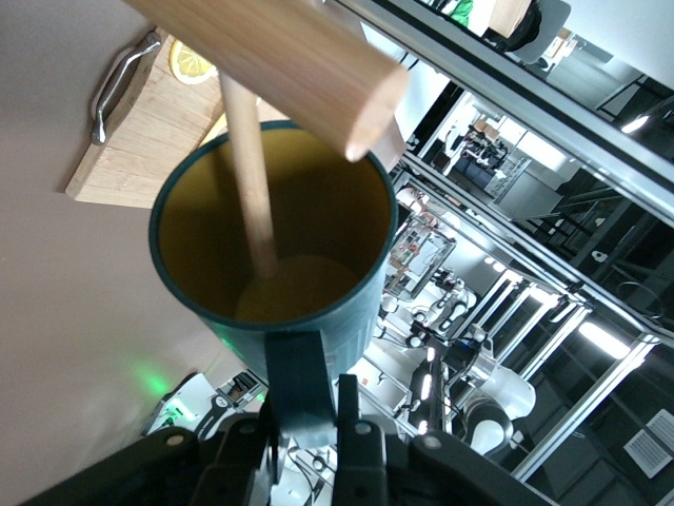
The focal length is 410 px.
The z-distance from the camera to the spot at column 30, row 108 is 0.327m.
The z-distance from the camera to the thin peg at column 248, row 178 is 0.130m.
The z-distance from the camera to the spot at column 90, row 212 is 0.450m.
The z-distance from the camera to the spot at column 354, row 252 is 0.207m.
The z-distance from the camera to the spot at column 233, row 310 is 0.205m.
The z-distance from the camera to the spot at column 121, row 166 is 0.425m.
